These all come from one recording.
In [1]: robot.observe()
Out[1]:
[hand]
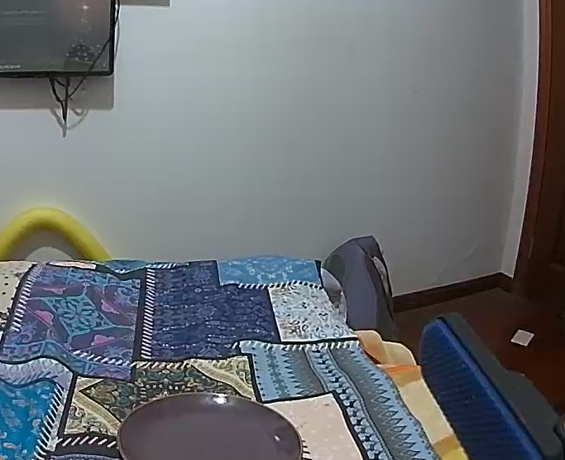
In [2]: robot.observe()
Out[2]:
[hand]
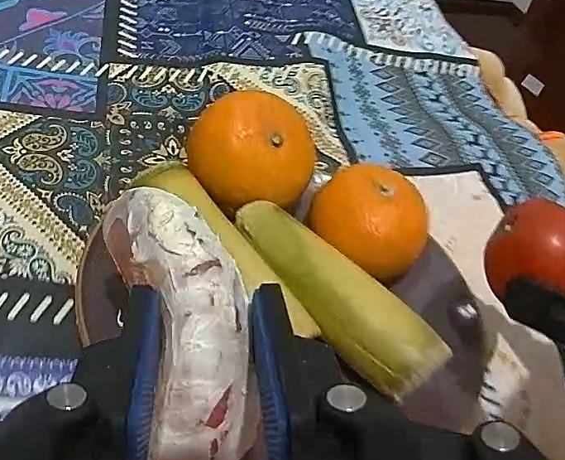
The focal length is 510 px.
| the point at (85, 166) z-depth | 0.27 metres |
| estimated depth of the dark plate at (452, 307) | 0.26 metres |
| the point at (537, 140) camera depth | 0.38 metres |
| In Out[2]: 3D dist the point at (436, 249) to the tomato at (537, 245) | 0.10 metres |
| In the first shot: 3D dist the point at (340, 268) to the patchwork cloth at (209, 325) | 1.05 metres |
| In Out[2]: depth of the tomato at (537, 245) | 0.18 metres |
